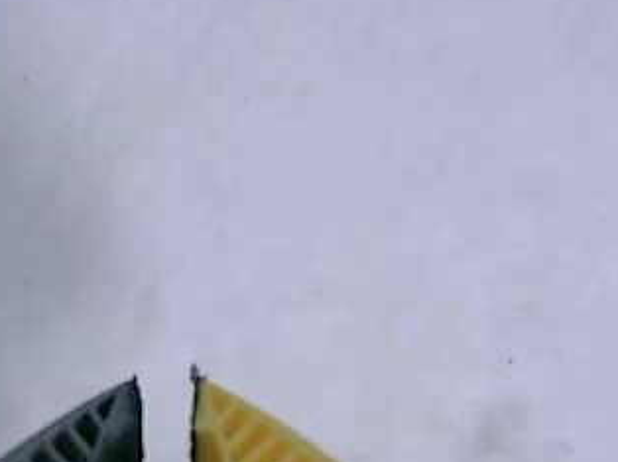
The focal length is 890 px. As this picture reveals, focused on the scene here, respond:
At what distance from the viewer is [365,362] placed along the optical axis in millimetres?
163

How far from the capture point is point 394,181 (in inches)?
6.65

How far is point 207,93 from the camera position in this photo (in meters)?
0.16

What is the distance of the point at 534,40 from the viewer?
182 millimetres

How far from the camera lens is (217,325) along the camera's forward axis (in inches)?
6.08

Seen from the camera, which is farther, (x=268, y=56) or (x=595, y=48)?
(x=595, y=48)

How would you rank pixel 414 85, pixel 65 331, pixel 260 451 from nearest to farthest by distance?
pixel 260 451 → pixel 65 331 → pixel 414 85

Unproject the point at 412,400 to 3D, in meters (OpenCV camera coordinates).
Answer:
(0.019, 0.031, 0.165)

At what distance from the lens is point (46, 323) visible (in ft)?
0.47

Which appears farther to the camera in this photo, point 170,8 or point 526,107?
point 526,107

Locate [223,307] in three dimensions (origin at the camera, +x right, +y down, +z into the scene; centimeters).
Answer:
(-1.5, 1.3, 15.5)

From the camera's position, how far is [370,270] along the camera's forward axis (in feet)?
0.54

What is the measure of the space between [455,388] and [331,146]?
0.164ft

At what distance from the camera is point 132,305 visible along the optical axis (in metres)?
0.15

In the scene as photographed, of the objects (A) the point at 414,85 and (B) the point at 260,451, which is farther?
(A) the point at 414,85

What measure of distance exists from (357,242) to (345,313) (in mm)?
13

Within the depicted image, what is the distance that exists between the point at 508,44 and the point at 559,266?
44mm

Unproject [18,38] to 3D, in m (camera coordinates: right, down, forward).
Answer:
(-0.050, -0.033, 0.149)

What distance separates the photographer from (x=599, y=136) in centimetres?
18.4

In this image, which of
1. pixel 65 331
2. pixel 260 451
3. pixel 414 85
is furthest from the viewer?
pixel 414 85

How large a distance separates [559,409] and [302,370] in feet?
0.17

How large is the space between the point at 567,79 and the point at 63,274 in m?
0.10

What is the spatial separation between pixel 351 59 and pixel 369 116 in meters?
0.01
